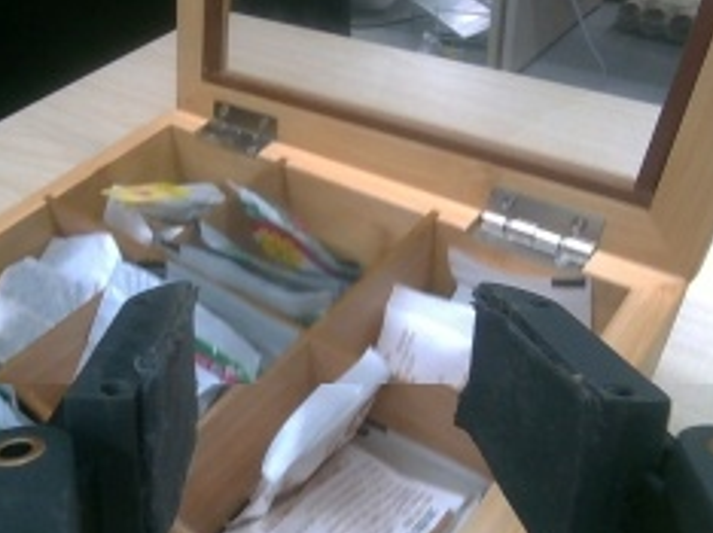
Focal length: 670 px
Question: Suppose the gripper picks items starting from the bottom of the frame and working up. Which of the lid or the metal hinge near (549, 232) does it pick first?
A. the lid
B. the metal hinge
Answer: B

Question: After turning the picture upside down, would the lid end up nearer the top edge than the metal hinge?
A. yes
B. no
Answer: B

